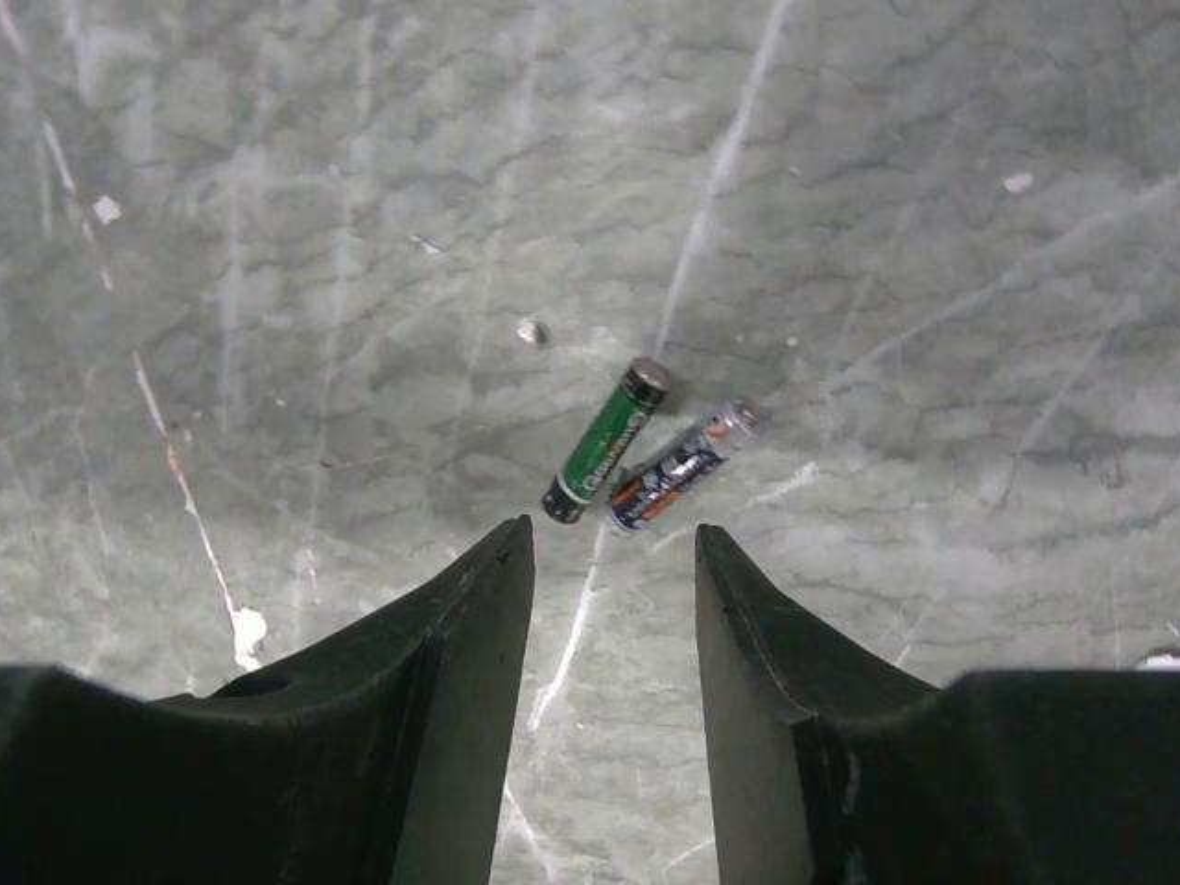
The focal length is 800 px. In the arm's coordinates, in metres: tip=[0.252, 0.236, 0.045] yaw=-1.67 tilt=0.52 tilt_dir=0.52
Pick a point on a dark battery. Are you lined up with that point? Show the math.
Dark battery: at (694, 456)
Where the gripper would land: (655, 472)
Offset right in the image ≈ 0.009 m
Offset up in the image ≈ 0.005 m
Image right, in the arm's axes = (cos(yaw), sin(yaw)) = (cos(-1.67), sin(-1.67)) = (-0.099, -0.995)
Image up, in the arm's axes = (-sin(yaw), cos(yaw)) = (0.995, -0.099)
Move = offset right × image right + offset up × image up = 0.009 × (-0.099, -0.995) + 0.005 × (0.995, -0.099) = (0.004, -0.009) m
New position = tip + move = (0.252, 0.236) + (0.004, -0.009) = (0.256, 0.227) m
Length of the move = √(0.004² + (-0.009)²) = 0.010 m
Lined up (within 0.02 m)? 0.010 < 0.02, so yes
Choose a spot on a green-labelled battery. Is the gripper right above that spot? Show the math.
Green-labelled battery: at (640, 391)
Where the gripper would land: (655, 472)
Offset right in the image ≈ -0.002 m
Offset up in the image ≈ 0.020 m
Image right, in the arm's axes = (cos(yaw), sin(yaw)) = (cos(-1.67), sin(-1.67)) = (-0.099, -0.995)
Image up, in the arm's axes = (-sin(yaw), cos(yaw)) = (0.995, -0.099)
Move = offset right × image right + offset up × image up = -0.002 × (-0.099, -0.995) + 0.020 × (0.995, -0.099) = (0.020, 0.000) m
New position = tip + move = (0.252, 0.236) + (0.020, 0.000) = (0.272, 0.236) m
Length of the move = √(0.020² + 0.000²) = 0.02000 m
Lined up (within 0.02 m)? 0.02000 ≥ 0.02, so no
